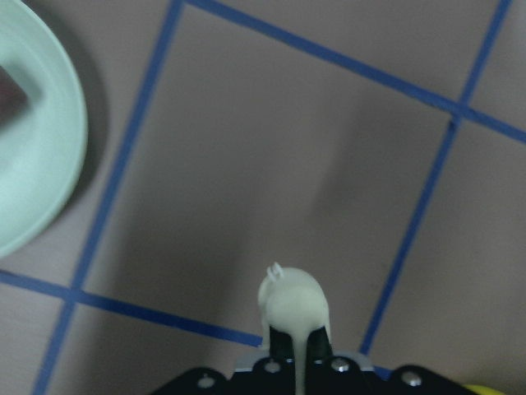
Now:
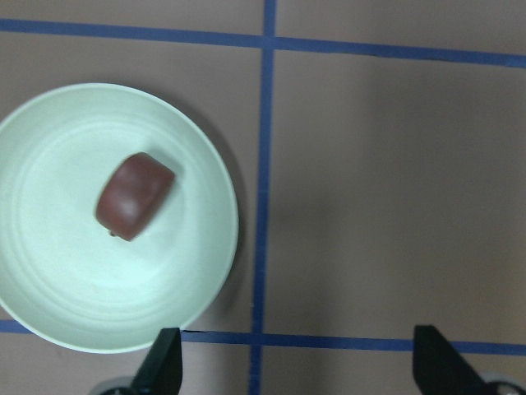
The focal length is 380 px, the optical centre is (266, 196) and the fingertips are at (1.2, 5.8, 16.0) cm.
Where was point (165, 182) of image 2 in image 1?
[10, 101]
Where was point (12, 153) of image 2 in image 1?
out of view
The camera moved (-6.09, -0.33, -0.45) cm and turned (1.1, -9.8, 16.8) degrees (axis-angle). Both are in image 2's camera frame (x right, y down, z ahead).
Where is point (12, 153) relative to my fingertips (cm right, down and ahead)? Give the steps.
In image 1: out of view, so can't triangulate
Depth by eye ≈ 29.0 cm
Right of the camera = (x − centre x) × depth ÷ focal length = (12 − 266) × 29.0 ÷ 380 = -19.4 cm
Down from the camera = (y − centre y) × depth ÷ focal length = (153 − 196) × 29.0 ÷ 380 = -3.3 cm
Offset = (right, down, depth) − fingertips = (-19.4, -3.3, 29.0) − (1.2, 5.8, 16.0) = (-20.6, -9.1, 13.0) cm
Between the fingers? no
